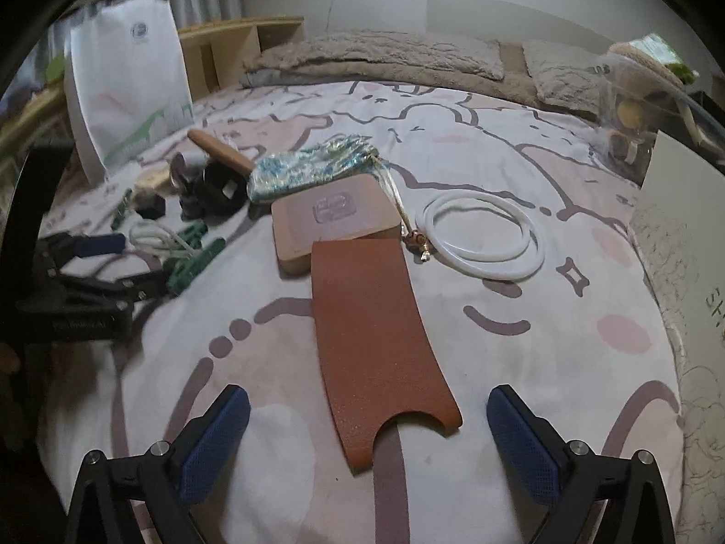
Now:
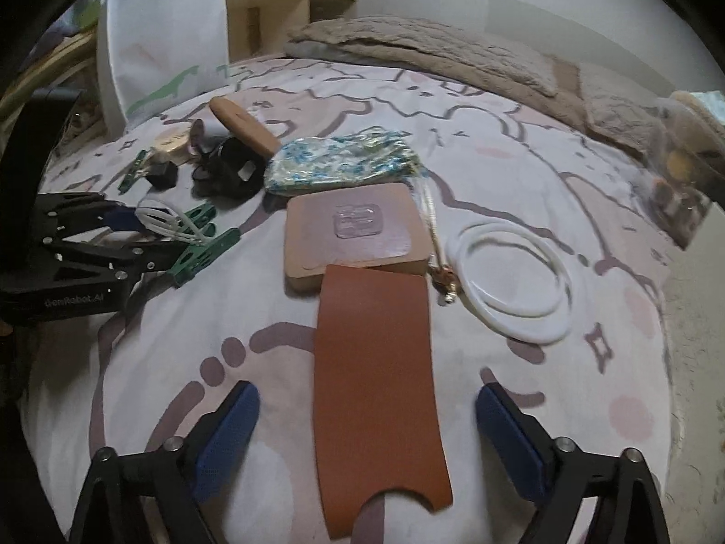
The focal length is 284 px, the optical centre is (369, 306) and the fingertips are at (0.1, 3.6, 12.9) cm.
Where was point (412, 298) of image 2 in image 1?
[390, 258]
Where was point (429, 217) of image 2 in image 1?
[394, 195]
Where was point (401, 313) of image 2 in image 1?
[382, 268]
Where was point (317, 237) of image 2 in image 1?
[301, 226]
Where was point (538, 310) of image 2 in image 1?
[507, 254]
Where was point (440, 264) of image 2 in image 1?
[410, 231]
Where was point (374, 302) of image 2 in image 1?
[359, 267]
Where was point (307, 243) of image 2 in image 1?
[293, 233]
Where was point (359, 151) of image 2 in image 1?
[326, 156]
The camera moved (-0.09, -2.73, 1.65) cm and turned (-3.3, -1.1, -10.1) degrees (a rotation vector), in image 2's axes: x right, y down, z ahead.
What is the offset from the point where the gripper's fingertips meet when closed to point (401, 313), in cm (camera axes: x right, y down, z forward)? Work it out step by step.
Match in image 1: (382, 268)
Lens distortion: small
Corrected for the turn = (382, 268) rotated by (3.3, 1.1, 10.1) degrees = (396, 255)
Disparity in y = 255 − 313 = -58 px
Pixels from centre = 255 − 306 = -51 px
Depth = (focal length × move down − pixels from centre × move ahead) ÷ disparity = (284 × (-2.73) − (-51) × 1.65) ÷ (-58) = (-775.32 − (-84.15)) ÷ (-58) = -691.17 ÷ (-58) = 11.9 cm
Right of the camera = (x − centre x) × depth ÷ focal length = (401 − 369) × 11.9 ÷ 284 = 1.3 cm
Down from the camera = (y − centre y) × depth ÷ focal length = (313 − 306) × 11.9 ÷ 284 = 0.3 cm
Offset = (right, down, depth) − fingertips = (1.3, 0.3, 11.9) − (0.1, 3.6, 12.9) = (1.2, -3.3, -1.0) cm
Between the fingers? no
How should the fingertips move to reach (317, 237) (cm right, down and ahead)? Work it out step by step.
Match in image 1: (301, 226)
Lens distortion: too large to triangulate
Estimated depth ≈ 14.2 cm
Right of the camera ≈ -2.7 cm
Down from the camera ≈ -3.6 cm
Offset = (right, down, depth) − fingertips = (-2.7, -3.6, 14.2) − (0.1, 3.6, 12.9) = (-2.8, -7.2, 1.3) cm
Between the fingers? no
